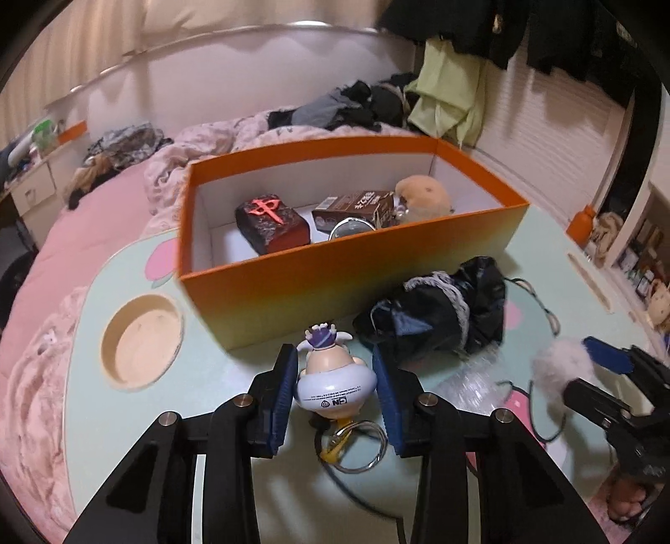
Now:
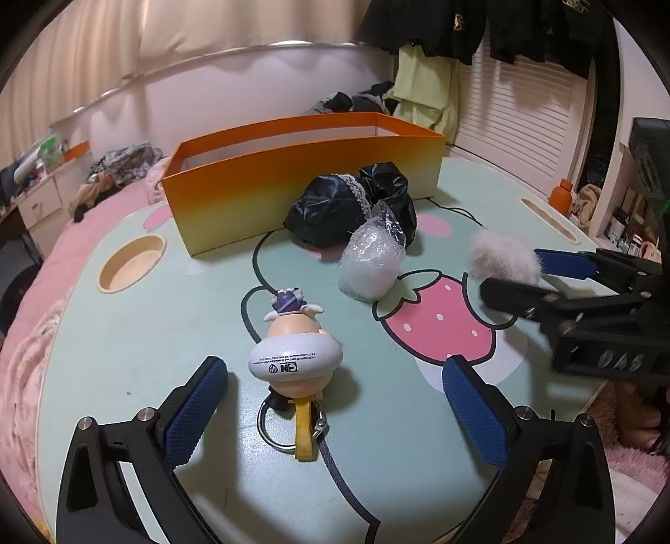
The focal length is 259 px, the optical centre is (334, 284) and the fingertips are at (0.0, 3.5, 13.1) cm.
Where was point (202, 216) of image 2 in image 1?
[240, 316]
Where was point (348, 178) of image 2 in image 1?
[453, 294]
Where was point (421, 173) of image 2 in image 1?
[498, 242]
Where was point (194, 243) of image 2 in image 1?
[229, 341]
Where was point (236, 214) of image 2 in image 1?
[287, 310]
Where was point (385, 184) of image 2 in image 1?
[487, 294]
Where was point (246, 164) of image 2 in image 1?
[301, 258]
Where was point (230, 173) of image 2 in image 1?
[278, 269]
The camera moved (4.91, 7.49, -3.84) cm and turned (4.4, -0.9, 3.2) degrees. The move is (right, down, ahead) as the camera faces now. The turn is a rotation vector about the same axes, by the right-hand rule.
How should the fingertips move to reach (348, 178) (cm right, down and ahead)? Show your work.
Same point in image 1: (453, 294)
Lens distortion: small
Corrected for the turn = (453, 294) rotated by (-4.4, 0.9, -3.2) degrees = (460, 307)
Parallax in y = 307 - 178 = 129 px
Pixels from centre = 307 - 284 = 23 px
Depth = (focal length * move down - pixels from centre * move ahead) / parallax = (259 * 7.49 - 23 * (-3.84)) / 129 = (1939.91 - (-88.32)) / 129 = 2028.23 / 129 = 15.7 cm
Right of the camera ≈ 0.9 cm
Down from the camera ≈ -6.9 cm
Offset = (right, down, depth) - fingertips = (0.9, -6.9, 15.7) - (0.0, 3.5, 13.1) = (0.9, -10.4, 2.6) cm
If I closed now, would that point be between the fingertips? no
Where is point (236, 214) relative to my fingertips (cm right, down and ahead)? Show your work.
Same point in image 1: (287, 310)
Lens distortion: small
Corrected for the turn = (287, 310) rotated by (-4.4, 0.9, -3.2) degrees = (293, 333)
Parallax in y = 333 - 214 = 119 px
Pixels from centre = 333 - 284 = 49 px
Depth = (focal length * move down - pixels from centre * move ahead) / parallax = (259 * 7.49 - 49 * (-3.84)) / 119 = (1939.91 - (-188.16)) / 119 = 2128.07 / 119 = 17.9 cm
Right of the camera ≈ -7.3 cm
Down from the camera ≈ -5.3 cm
Offset = (right, down, depth) - fingertips = (-7.3, -5.3, 17.9) - (0.0, 3.5, 13.1) = (-7.3, -8.8, 4.8) cm
If I closed now, would that point be between the fingertips? no
